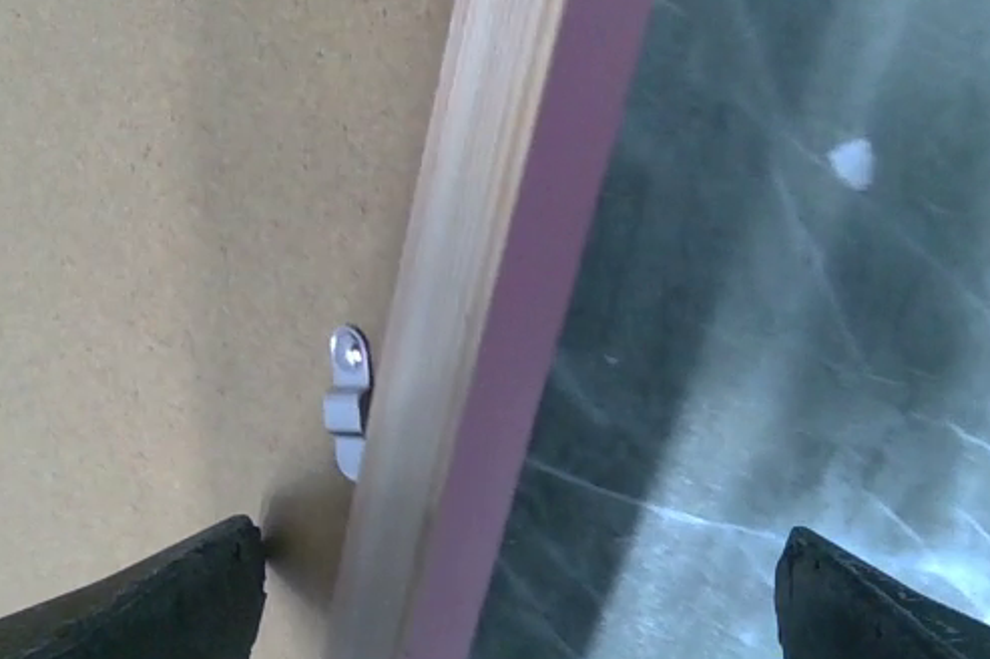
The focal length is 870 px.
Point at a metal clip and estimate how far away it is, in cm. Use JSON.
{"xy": [348, 346], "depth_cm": 13.2}
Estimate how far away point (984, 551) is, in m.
0.189
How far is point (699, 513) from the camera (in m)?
0.211
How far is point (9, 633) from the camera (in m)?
0.092
